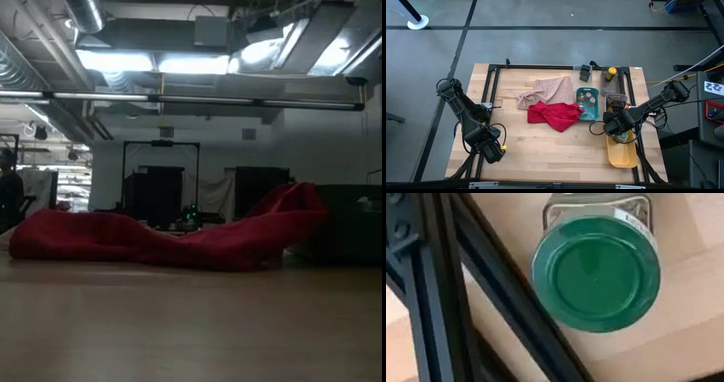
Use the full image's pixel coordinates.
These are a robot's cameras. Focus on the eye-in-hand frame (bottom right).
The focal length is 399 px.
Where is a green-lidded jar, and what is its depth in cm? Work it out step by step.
Position in the image: (595, 267)
Edge pixels: (534, 254), (656, 239)
Size in the image = √((656 − 534)² + (254 − 239)²) = 123 px
Real size ≈ 4.1 cm
Distance from the camera = focal length × real size ÷ size in the image = 399 × 4.1 ÷ 123 = 13.3 cm
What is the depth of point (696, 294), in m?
0.259
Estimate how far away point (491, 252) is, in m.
0.234
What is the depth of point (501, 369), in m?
0.296
